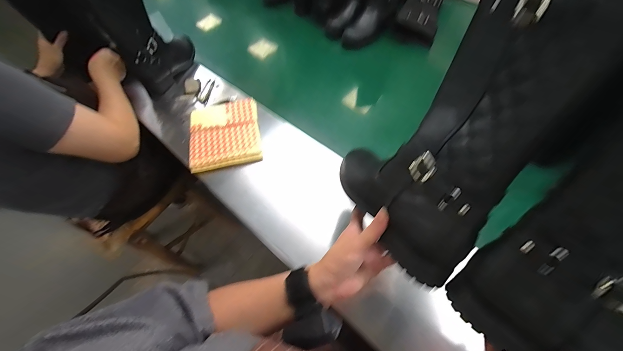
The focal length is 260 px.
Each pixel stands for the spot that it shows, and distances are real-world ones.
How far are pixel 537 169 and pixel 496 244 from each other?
79mm

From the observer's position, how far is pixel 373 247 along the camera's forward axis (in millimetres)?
367

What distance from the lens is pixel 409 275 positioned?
0.292 metres

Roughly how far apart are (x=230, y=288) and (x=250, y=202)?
0.628ft

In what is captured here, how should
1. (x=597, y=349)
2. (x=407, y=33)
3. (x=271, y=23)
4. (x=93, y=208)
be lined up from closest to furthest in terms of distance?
(x=597, y=349) < (x=93, y=208) < (x=407, y=33) < (x=271, y=23)

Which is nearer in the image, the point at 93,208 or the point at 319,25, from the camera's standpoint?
the point at 93,208

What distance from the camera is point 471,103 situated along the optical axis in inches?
10.68

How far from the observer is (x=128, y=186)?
68.9cm

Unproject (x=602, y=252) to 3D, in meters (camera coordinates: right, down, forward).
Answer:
(0.230, 0.061, 0.209)

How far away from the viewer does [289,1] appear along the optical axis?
1.028 metres

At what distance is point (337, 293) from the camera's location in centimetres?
33.6

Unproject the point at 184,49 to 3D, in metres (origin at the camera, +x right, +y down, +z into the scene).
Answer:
(-0.388, -0.385, 0.809)

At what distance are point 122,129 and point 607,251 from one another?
2.529 ft

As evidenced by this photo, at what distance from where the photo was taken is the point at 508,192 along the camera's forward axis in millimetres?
247

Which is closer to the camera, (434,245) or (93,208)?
(434,245)

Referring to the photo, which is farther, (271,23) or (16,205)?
(271,23)

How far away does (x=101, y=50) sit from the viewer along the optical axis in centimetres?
69.0

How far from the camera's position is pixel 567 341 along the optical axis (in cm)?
22.0

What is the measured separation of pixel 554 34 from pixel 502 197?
0.139m

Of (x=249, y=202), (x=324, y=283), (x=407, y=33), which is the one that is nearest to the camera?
(x=324, y=283)

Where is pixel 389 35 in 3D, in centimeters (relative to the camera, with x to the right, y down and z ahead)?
(26.3, -47.0, 88.6)

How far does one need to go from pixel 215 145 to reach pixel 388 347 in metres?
0.575

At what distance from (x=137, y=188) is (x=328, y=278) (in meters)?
0.634
